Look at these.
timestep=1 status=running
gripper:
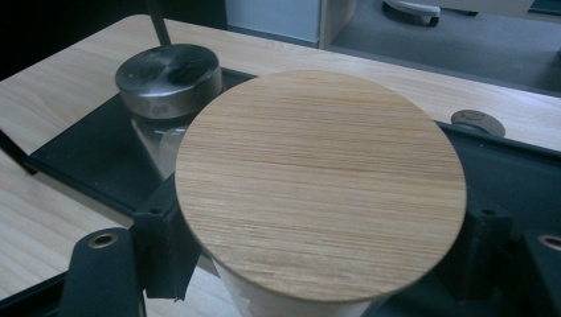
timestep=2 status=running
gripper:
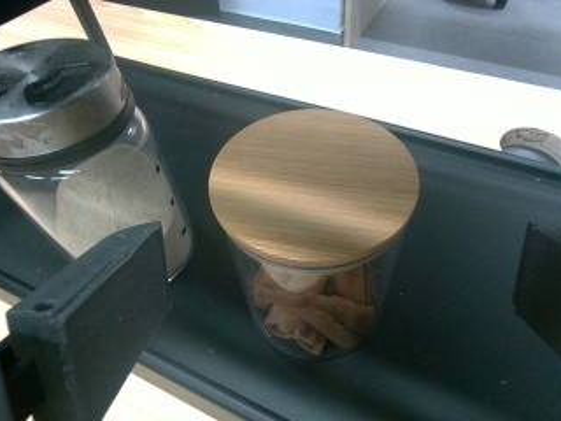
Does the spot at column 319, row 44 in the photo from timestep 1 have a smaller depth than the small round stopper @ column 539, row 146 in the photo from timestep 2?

no

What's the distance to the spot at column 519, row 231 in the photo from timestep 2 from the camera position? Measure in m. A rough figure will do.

0.19

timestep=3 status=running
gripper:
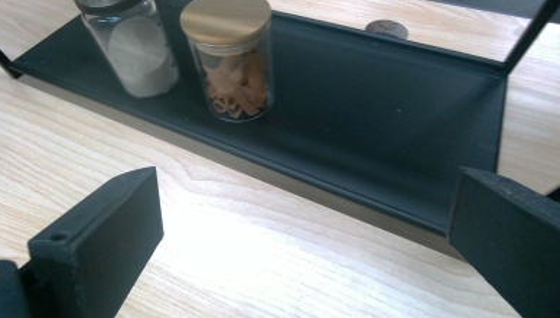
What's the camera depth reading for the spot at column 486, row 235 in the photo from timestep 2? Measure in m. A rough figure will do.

0.19

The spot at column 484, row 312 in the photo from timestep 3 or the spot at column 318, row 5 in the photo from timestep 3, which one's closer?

spot at column 484, row 312 in the photo from timestep 3

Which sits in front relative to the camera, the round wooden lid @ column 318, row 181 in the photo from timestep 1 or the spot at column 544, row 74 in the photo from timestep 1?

round wooden lid @ column 318, row 181 in the photo from timestep 1

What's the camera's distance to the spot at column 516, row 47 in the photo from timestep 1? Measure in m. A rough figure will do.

1.52

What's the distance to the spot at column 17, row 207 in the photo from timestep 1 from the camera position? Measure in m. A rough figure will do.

0.22

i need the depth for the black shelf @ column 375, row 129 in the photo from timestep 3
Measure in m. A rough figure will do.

0.27

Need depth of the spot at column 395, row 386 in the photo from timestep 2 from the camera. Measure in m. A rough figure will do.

0.15

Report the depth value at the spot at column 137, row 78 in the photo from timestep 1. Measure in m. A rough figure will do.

0.14

